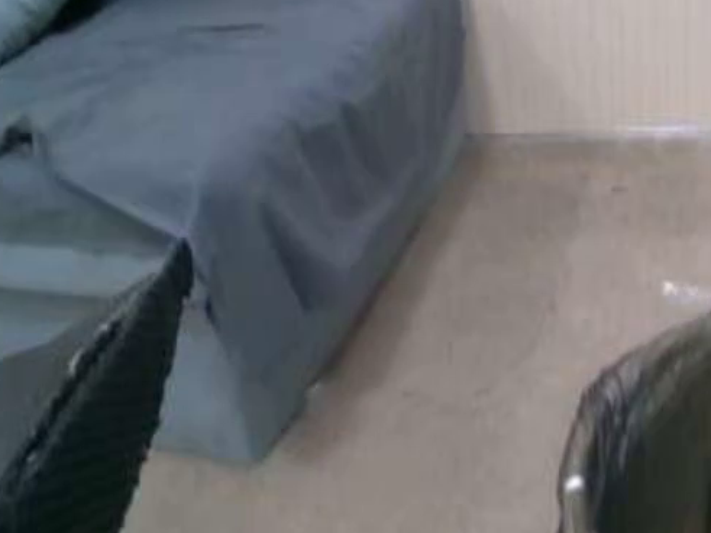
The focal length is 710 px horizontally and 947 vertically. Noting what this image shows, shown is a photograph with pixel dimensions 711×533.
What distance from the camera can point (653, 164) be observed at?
1.17 metres

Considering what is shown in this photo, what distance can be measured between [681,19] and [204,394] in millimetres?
903

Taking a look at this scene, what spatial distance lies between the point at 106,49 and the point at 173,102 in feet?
1.23

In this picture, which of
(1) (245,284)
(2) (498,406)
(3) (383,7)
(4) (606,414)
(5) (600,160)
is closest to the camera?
(4) (606,414)

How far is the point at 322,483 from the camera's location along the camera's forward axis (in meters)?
0.78

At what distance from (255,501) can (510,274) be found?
0.44 m

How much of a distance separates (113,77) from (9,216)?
237mm

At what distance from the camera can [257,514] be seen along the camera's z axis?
0.77 metres

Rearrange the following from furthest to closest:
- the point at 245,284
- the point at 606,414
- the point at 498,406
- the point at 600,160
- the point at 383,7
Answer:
the point at 600,160 → the point at 383,7 → the point at 498,406 → the point at 245,284 → the point at 606,414

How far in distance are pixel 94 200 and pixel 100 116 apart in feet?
0.49

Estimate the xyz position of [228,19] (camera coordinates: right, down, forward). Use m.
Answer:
(-0.193, -0.284, 1.113)

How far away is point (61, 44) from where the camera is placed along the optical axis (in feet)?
4.04

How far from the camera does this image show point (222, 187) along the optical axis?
2.177ft

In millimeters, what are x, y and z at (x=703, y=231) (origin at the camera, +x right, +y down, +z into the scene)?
(502, -38, 988)

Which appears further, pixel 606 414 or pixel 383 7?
pixel 383 7

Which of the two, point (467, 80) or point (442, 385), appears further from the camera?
point (467, 80)

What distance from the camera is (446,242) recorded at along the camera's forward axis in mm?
1130

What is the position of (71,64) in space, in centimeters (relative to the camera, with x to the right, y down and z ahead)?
(-41.4, -22.3, 108.3)

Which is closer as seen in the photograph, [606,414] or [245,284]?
[606,414]

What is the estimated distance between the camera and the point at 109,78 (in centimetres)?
95.9

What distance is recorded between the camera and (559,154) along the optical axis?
50.40 inches

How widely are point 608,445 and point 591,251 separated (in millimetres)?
697

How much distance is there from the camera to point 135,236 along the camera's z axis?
694mm
